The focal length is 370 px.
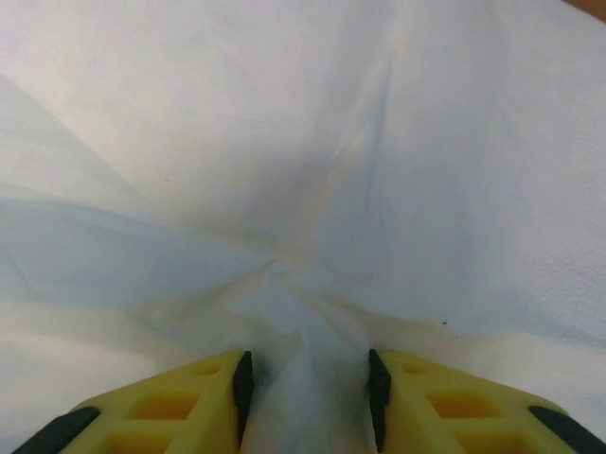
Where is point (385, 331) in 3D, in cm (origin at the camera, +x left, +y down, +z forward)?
(-1.9, 2.3, 8.4)

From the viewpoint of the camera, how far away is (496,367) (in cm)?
8.3

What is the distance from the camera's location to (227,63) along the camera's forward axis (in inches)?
3.45

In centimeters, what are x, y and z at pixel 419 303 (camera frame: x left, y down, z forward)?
(-2.6, 1.6, 8.3)

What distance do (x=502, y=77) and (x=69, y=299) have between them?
11.8 centimetres

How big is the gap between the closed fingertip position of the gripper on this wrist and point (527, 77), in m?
0.094

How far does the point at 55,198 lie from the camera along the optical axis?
3.22 inches

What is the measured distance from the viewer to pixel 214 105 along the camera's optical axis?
0.086 metres

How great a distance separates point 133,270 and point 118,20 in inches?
2.39

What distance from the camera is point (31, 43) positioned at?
8.9 cm

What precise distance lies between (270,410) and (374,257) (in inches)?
1.64

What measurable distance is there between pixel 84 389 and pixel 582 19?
0.511ft

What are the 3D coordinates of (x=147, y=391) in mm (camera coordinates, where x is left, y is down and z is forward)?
(30, 31, 70)

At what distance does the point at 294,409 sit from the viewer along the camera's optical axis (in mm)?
83

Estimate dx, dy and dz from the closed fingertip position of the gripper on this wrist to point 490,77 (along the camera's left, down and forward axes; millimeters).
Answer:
(-47, -74, 2)

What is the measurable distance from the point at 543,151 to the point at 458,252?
0.116 feet

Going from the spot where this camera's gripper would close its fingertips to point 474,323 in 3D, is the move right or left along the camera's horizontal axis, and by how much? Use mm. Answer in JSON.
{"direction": "right", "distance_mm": 37}

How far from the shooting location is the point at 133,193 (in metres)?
0.084

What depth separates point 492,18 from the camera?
0.098 m

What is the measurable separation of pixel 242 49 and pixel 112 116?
0.035 meters

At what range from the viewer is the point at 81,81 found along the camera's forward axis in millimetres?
87
